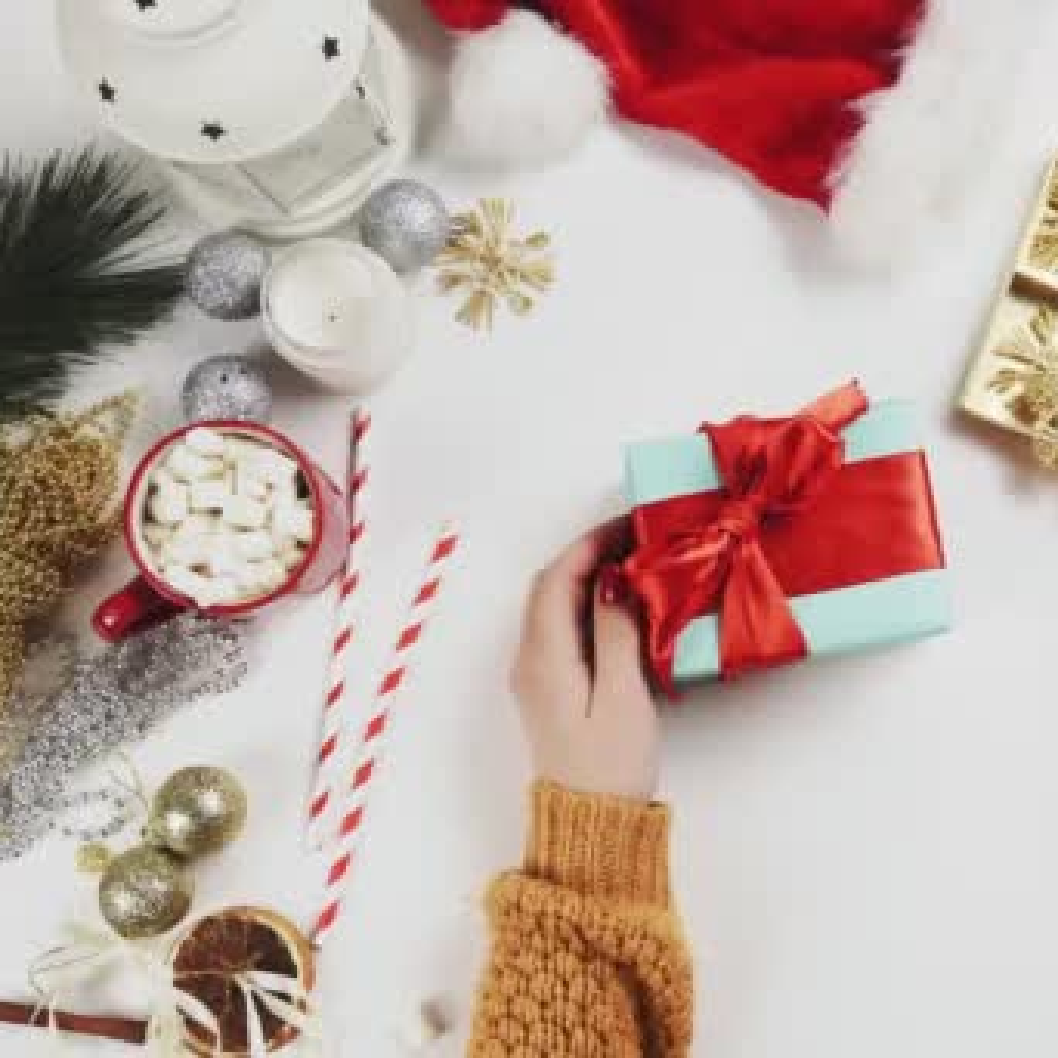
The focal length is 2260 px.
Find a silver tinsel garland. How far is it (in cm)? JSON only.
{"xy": [78, 744], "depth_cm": 97.7}
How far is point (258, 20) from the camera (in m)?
0.88
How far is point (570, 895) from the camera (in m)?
0.90
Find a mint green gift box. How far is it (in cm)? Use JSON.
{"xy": [830, 604], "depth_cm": 94.8}
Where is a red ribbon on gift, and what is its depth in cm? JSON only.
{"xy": [778, 533], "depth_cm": 95.0}
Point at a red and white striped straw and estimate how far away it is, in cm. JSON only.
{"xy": [341, 638], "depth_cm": 99.8}
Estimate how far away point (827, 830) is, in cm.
99.2
